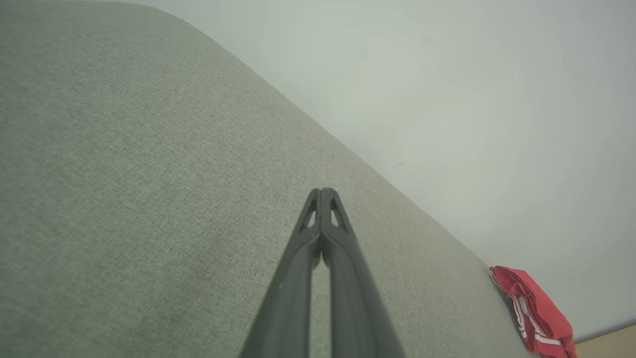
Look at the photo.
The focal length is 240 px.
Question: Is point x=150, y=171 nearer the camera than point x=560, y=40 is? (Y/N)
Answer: Y

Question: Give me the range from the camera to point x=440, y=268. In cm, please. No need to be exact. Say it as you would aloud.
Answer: thirty-eight centimetres

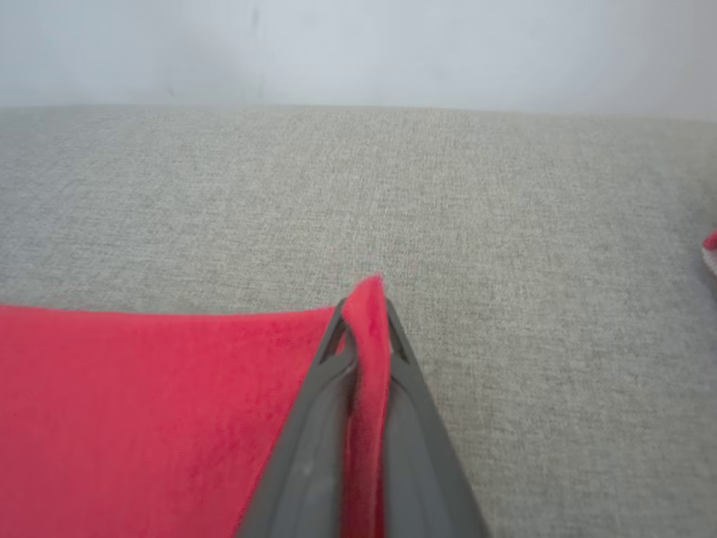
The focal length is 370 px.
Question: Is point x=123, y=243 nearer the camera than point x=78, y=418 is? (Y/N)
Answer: N

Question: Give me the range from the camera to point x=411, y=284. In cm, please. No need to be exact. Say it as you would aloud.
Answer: thirteen centimetres

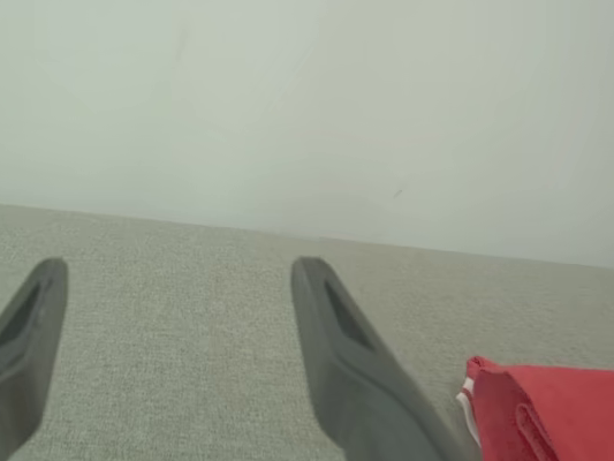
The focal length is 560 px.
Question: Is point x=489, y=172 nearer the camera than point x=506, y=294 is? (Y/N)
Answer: N

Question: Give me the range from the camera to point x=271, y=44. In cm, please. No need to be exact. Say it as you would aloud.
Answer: fifty-nine centimetres

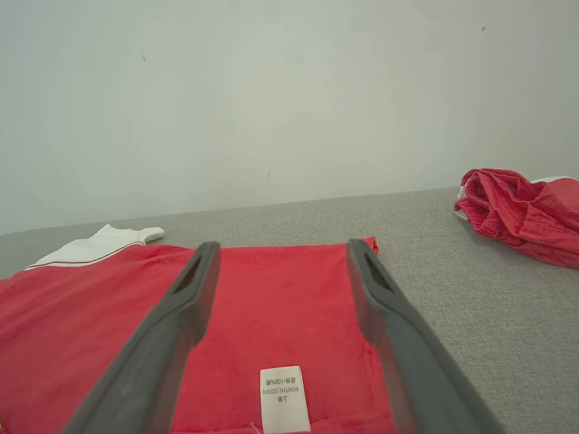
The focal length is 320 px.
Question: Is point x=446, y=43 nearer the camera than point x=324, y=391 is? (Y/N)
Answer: N

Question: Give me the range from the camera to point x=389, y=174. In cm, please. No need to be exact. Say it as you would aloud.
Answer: sixty-two centimetres

